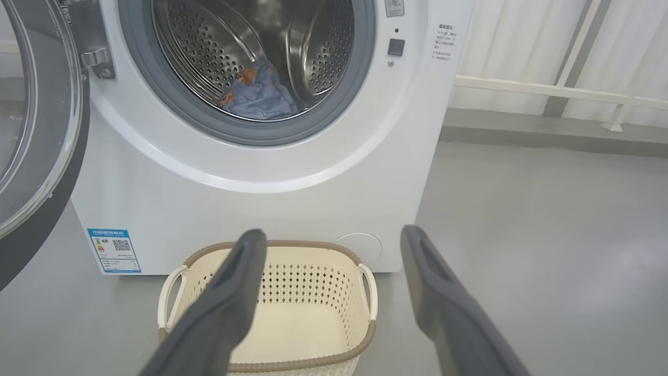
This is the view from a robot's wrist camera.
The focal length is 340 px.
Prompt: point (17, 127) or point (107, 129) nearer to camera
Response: Comparing how far point (17, 127) and point (107, 129) are from the camera, the nearer is point (17, 127).

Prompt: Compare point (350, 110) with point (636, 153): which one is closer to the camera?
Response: When point (350, 110) and point (636, 153) are compared by distance to the camera, the closer is point (350, 110).

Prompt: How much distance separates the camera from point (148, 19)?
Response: The z-distance from the camera to point (148, 19) is 399 mm.

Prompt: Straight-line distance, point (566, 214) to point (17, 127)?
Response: The vector from point (566, 214) to point (17, 127) has a length of 1170 mm.

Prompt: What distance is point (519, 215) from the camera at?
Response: From the lens, point (519, 215) is about 920 mm away.

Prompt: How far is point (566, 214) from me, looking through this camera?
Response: Looking through the camera, point (566, 214) is about 950 mm away.

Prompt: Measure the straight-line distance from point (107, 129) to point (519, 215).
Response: The segment joining point (107, 129) and point (519, 215) has a length of 960 mm.

